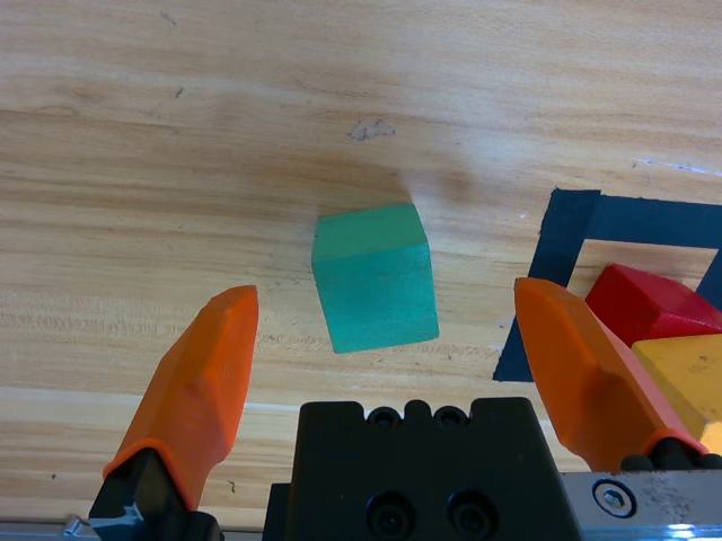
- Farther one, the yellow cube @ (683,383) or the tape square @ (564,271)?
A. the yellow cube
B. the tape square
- B
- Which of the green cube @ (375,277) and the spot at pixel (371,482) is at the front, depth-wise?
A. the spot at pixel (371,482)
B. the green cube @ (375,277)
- A
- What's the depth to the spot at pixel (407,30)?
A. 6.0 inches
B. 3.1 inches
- A
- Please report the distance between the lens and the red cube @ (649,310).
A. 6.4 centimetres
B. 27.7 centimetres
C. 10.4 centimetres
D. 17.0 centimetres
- D
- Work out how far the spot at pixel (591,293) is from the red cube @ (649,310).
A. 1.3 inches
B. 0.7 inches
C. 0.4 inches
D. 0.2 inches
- A
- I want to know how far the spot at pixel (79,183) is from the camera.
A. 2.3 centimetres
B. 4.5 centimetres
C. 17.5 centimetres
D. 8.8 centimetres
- C
